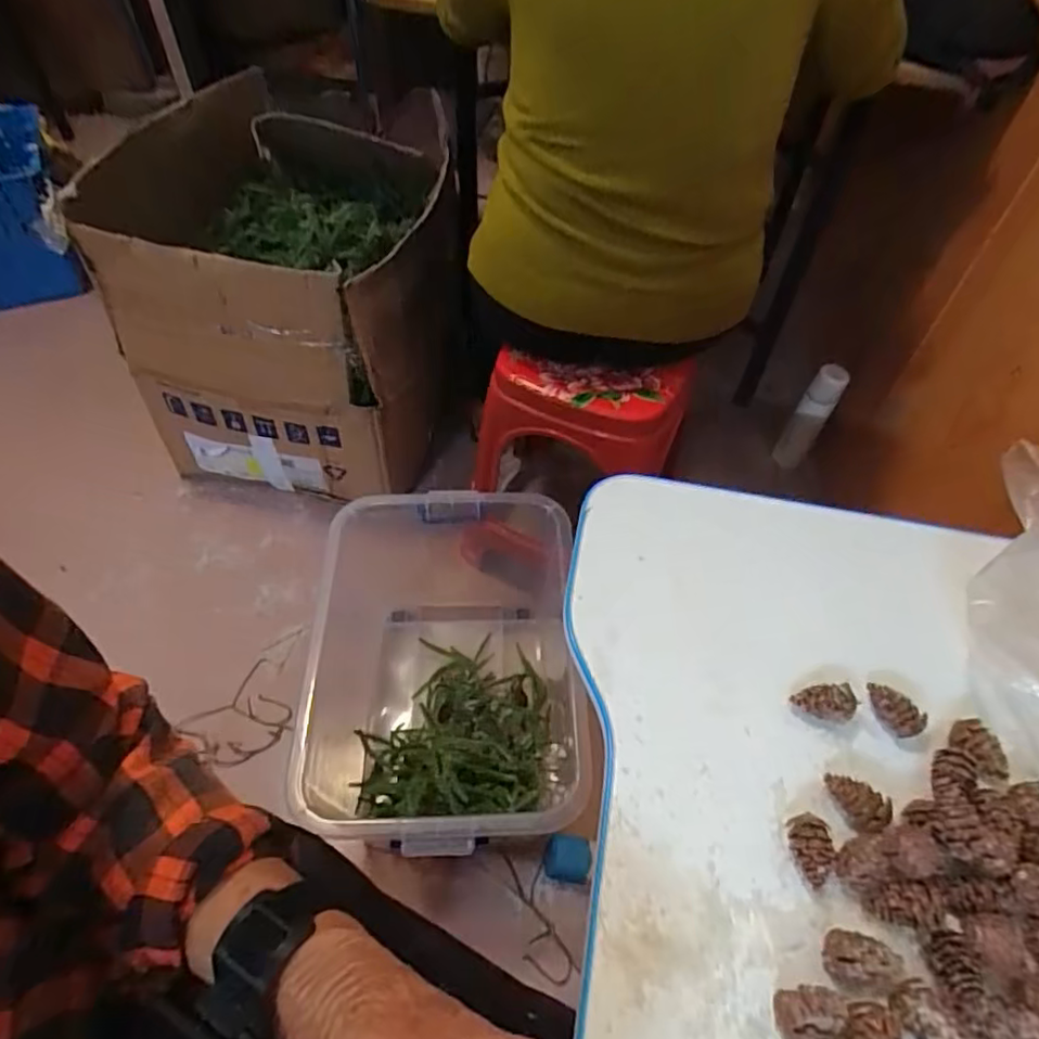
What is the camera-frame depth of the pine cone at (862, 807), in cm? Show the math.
Edge pixels: (823, 777), (891, 822)
True span across the line of sight ≈ 4.6 cm
Span in the image = √((891 − 823)² + (822 − 777)²) = 82 px
Focal length ≈ 660 px
Distance from the camera = focal length × true span / span in the image = 660 × 4.6 / 82 = 37.0 cm
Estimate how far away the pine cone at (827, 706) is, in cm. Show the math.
Edge pixels: (789, 703), (858, 703)
True span across the line of sight ≈ 4.2 cm
Span in the image = 858 − 789 = 69 px
Distance from the camera = focal length × true span / span in the image = 660 × 4.2 / 69 = 40.2 cm
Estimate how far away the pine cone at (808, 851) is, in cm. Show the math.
Edge pixels: (800, 814), (822, 886)
True span across the line of sight ≈ 4.1 cm
Span in the image = √((822 − 800)² + (886 − 814)²) = 75 px
Distance from the camera = focal length × true span / span in the image = 660 × 4.1 / 75 = 36.1 cm
